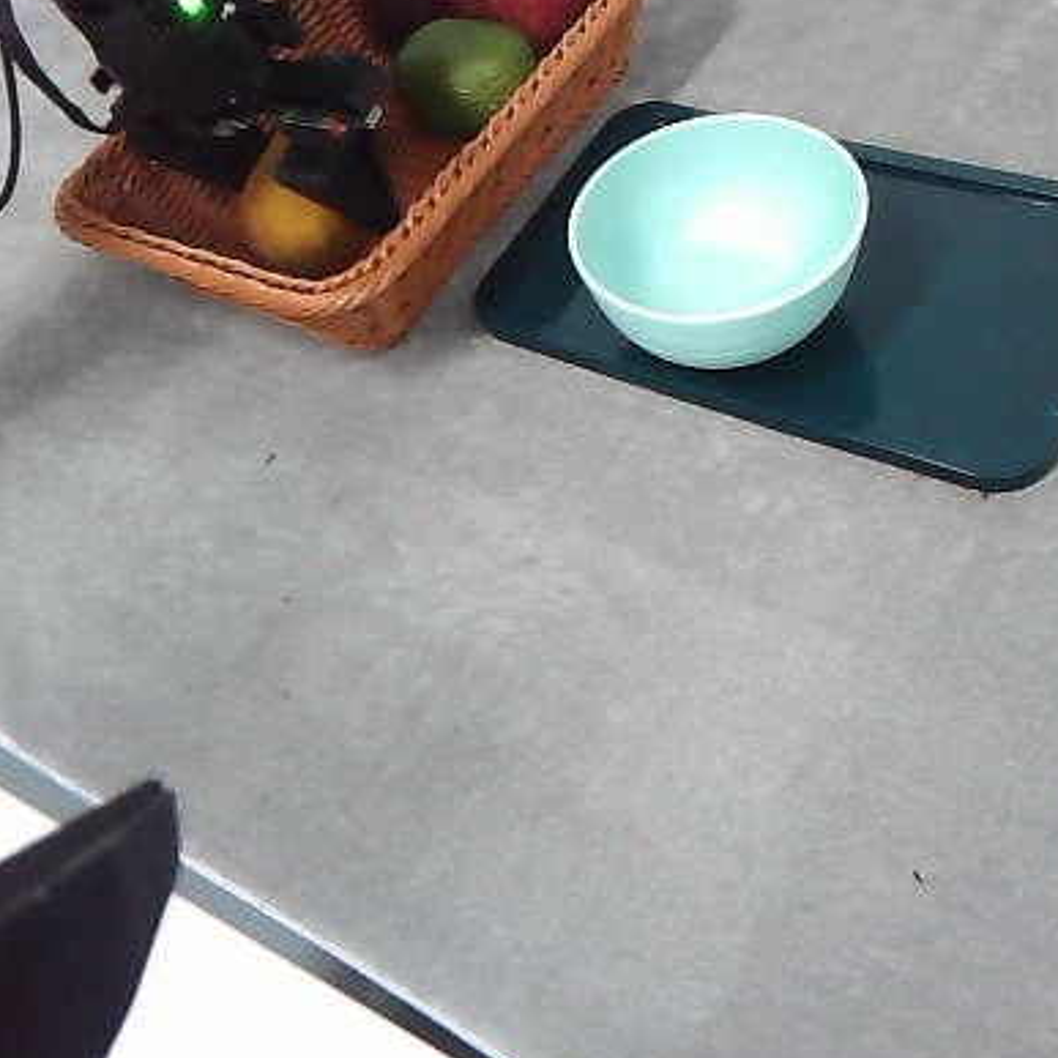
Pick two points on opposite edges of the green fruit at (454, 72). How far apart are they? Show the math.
Physical size ≈ 6.1 cm
Opposite edges: (413, 119), (499, 23)
Size in the image = √((499 - 413)² + (119 - 23)²) = 129 px
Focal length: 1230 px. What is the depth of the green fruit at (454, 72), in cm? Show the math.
Depth = focal length · physical size / size in the image = 1230 · 6.1 / 129 = 58.2 cm
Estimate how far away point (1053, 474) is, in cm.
46.2
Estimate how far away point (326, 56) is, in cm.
52.5
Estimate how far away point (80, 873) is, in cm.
10.4
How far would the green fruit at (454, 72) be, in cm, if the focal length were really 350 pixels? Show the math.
Depth = focal length · physical size / size in the image = 350 · 6.1 / 129 = 16.6 cm
